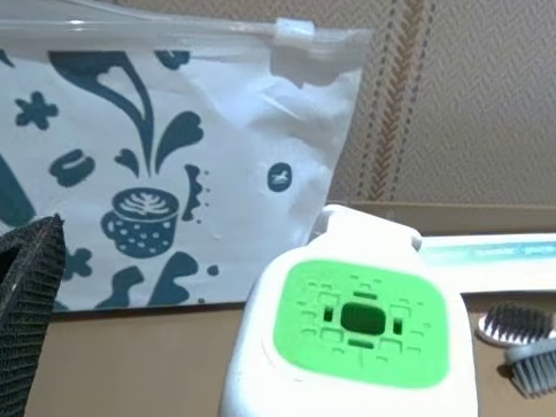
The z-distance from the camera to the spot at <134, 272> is 262 mm.
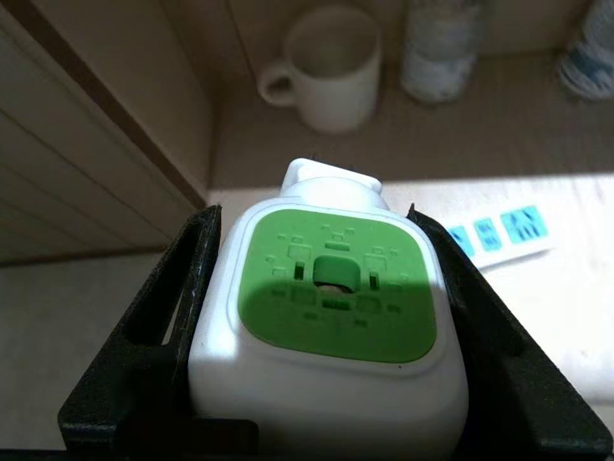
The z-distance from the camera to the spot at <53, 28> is 218 mm.
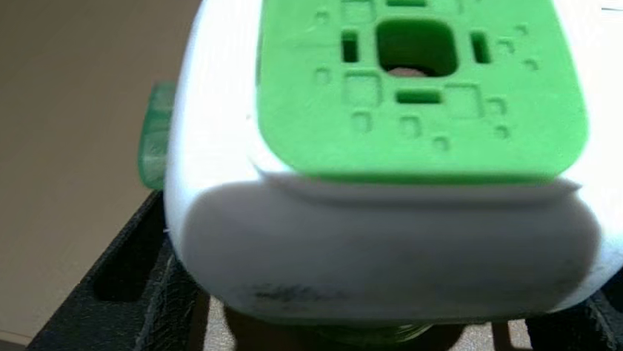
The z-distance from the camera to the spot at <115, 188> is 143 mm.
